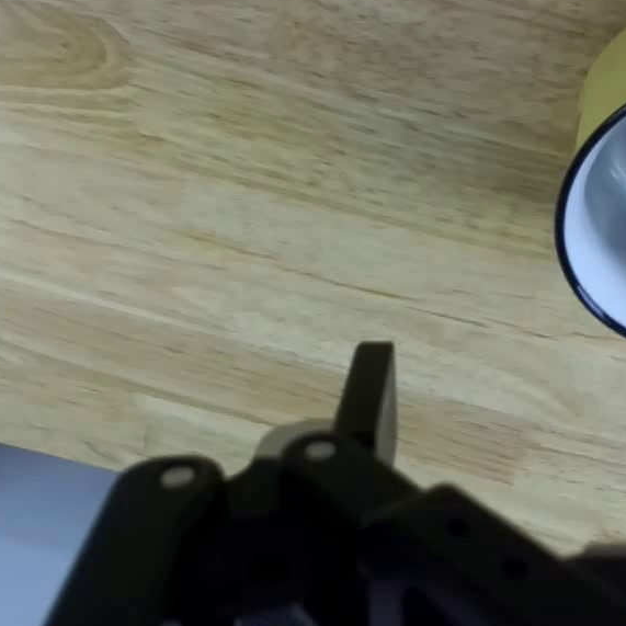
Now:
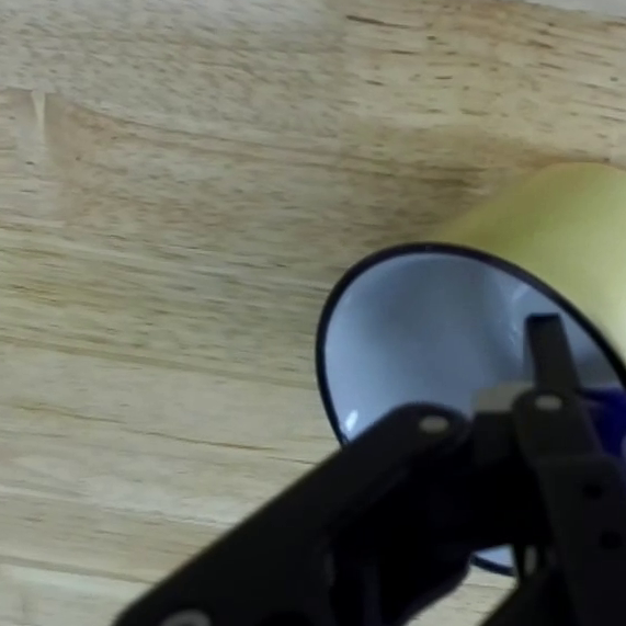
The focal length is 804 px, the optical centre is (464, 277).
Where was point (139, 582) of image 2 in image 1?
[261, 423]
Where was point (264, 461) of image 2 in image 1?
[402, 310]
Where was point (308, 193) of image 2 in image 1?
[501, 46]
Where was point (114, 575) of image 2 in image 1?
[238, 413]
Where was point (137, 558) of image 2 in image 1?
[263, 398]
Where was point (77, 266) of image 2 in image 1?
[272, 100]
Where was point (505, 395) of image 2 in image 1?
moved
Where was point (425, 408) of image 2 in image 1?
on the gripper
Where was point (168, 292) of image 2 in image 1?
[350, 132]
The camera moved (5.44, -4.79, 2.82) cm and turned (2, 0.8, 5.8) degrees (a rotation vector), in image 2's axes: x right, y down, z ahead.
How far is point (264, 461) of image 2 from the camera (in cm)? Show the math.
In image 1: (402, 310)
Lens distortion: small
Without the rotation = (402, 310) rotated by (-2, -0.8, -5.8) degrees = (396, 345)
Parallax in x = 396 - 264 = 132 px
Pixels from centre = 396 - 464 = -68 px
Depth = (focal length · move right - pixels from centre · move ahead) / parallax = (804 · 5.44 - (-68) · 2.82) / 132 = (4373.76 - (-191.76)) / 132 = 4565.52 / 132 = 34.6 cm
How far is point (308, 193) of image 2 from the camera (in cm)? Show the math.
In image 1: (501, 46)
Lens distortion: small
Without the rotation = (501, 46) rotated by (-2, -0.8, -5.8) degrees = (468, 74)
Parallax in x = 468 - 308 = 160 px
Pixels from centre = 468 - 464 = 4 px
Depth = (focal length · move right - pixels from centre · move ahead) / parallax = (804 · 5.44 - 4 · 2.82) / 160 = (4373.76 - 11.28) / 160 = 4362.48 / 160 = 27.3 cm
